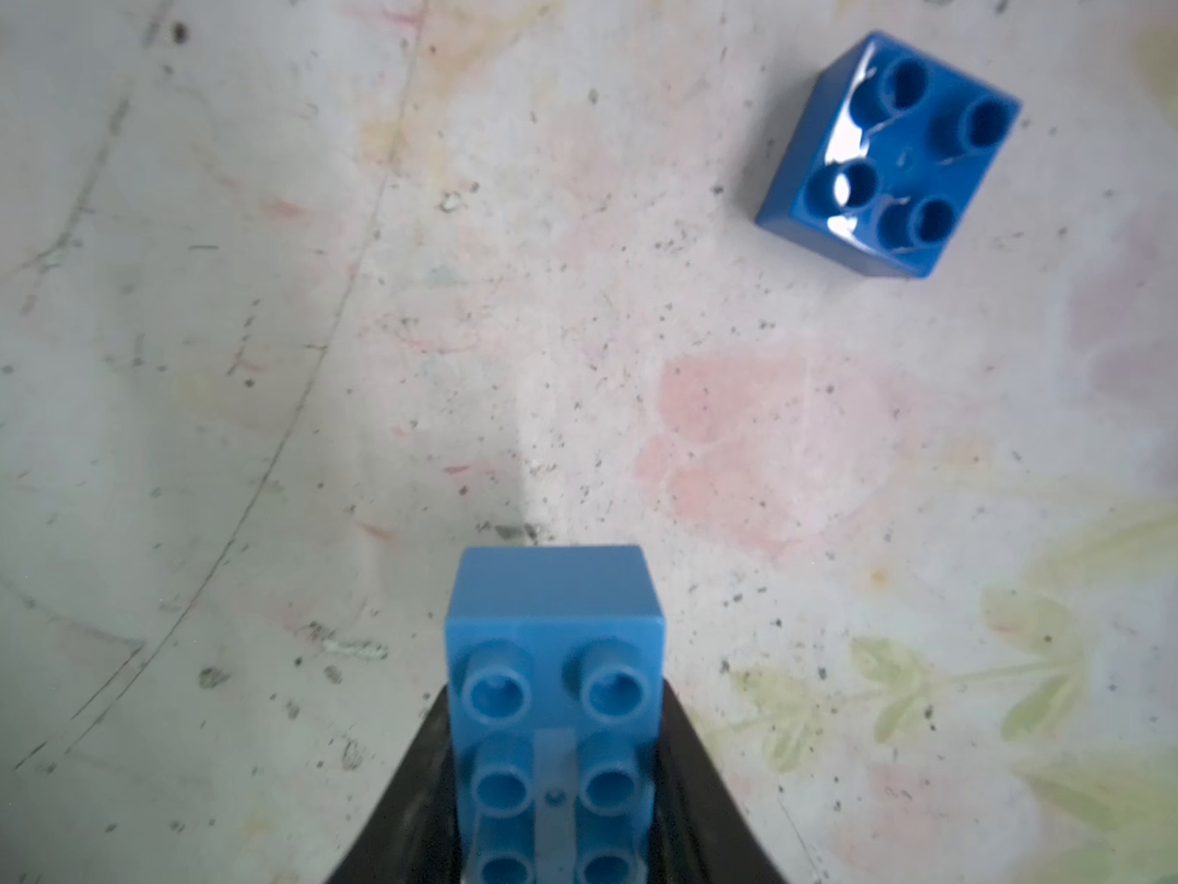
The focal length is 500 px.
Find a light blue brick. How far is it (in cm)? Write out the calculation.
Pixel: (556, 628)
Edge pixels: (450, 715), (660, 715)
Apparent span = 660 - 450 = 210 px
True span ≈ 3.1 cm
Depth = focal length × true span / apparent span = 500 × 3.1 / 210 = 7.4 cm
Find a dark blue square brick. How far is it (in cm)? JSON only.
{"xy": [905, 127], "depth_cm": 9.2}
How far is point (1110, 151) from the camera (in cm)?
10.8
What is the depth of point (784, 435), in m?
0.129
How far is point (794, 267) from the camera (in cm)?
11.8
